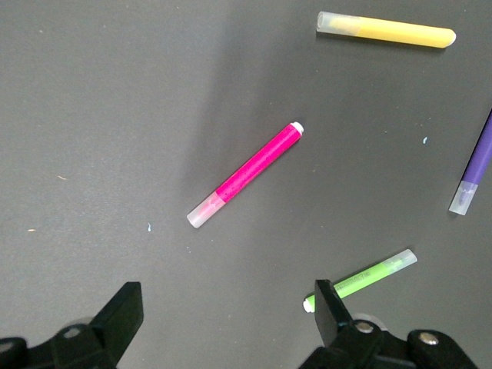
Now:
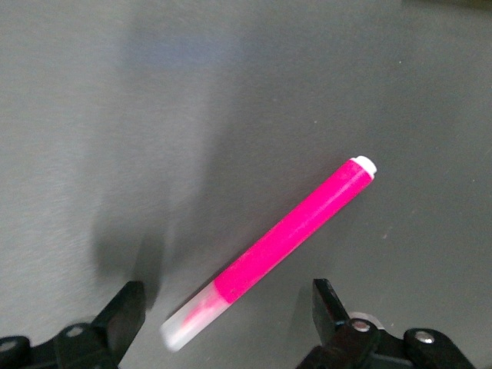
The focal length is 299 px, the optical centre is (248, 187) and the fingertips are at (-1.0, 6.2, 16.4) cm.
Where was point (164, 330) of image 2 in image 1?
[189, 217]
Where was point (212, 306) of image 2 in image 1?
[215, 203]
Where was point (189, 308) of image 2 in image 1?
[202, 206]
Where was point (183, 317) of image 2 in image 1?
[199, 210]
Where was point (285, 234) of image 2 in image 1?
[251, 167]
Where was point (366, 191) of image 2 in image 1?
[299, 144]
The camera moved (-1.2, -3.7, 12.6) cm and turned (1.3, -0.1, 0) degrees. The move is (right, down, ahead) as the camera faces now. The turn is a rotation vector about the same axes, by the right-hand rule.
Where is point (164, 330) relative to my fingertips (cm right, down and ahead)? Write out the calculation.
Match in image 1: (189, 217)
Lens distortion: small
Corrected for the turn = (189, 217) rotated by (-1.3, 0.1, 0) degrees = (189, 224)
Shift in y = 224 - 330 = -106 px
Pixels from centre = 224 - 187 = 37 px
Depth = (focal length * move down - pixels from centre * move ahead) / shift = (299 * (-3.7) - 37 * 12.6) / (-106) = (-1106.3 - 466.2) / (-106) = -1572.5 / (-106) = 14.8 cm
Right of the camera = (x - centre x) * depth / focal length = (164 - 248) * 14.8 / 299 = -4.2 cm
Down from the camera = (y - centre y) * depth / focal length = (330 - 187) * 14.8 / 299 = 7.1 cm
Offset = (right, down, depth) - fingertips = (-4.2, 7.1, 14.8) - (-1.0, 6.2, 16.4) = (-3.2, 0.9, -1.6) cm
Would the fingertips close on that exact spot? maybe
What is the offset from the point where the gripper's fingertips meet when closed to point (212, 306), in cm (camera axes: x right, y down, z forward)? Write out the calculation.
Match in image 1: (215, 203)
Lens distortion: small
Corrected for the turn = (215, 203) rotated by (-1.3, 0.1, 0) degrees = (215, 210)
Shift in y = 210 - 306 = -96 px
Pixels from centre = 210 - 187 = 23 px
Depth = (focal length * move down - pixels from centre * move ahead) / shift = (299 * (-3.7) - 23 * 12.6) / (-96) = (-1106.3 - 289.8) / (-96) = -1396.1 / (-96) = 14.5 cm
Right of the camera = (x - centre x) * depth / focal length = (212 - 248) * 14.5 / 299 = -1.7 cm
Down from the camera = (y - centre y) * depth / focal length = (306 - 187) * 14.5 / 299 = 5.8 cm
Offset = (right, down, depth) - fingertips = (-1.7, 5.8, 14.5) - (-1.0, 6.2, 16.4) = (-0.7, -0.4, -1.9) cm
Would the fingertips close on that exact spot? yes
